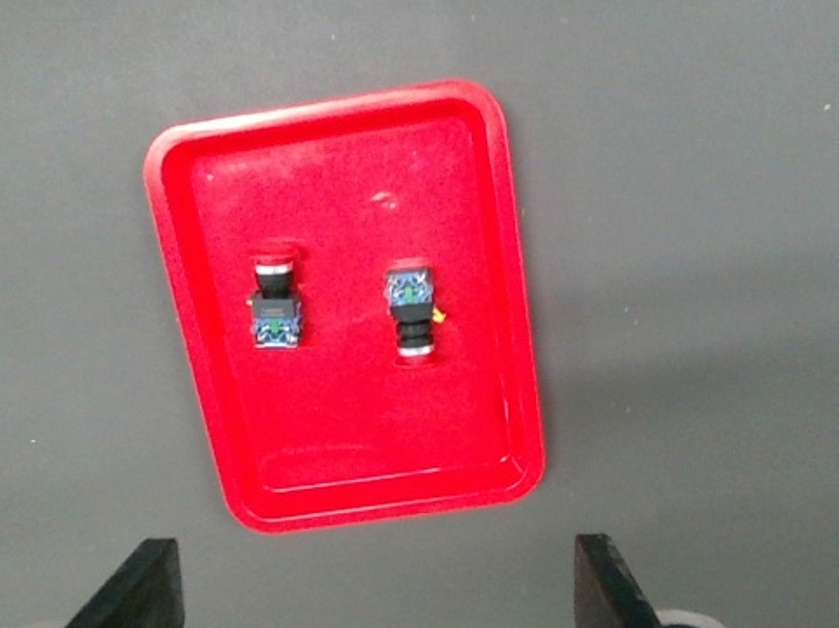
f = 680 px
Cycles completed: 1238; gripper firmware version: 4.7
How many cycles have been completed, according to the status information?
According to the status information, 1238 cycles have been completed.
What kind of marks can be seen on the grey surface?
The grey surface has small, scattered white specks on it.
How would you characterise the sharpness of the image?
Somewhat soft and slightly blurry.
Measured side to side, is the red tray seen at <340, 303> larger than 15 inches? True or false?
false
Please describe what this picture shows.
The picture shows an overhead view of a red tray on a grey surface, holding two push-button-style electrical components, with dark gripper fingers visible at the bottom edge.
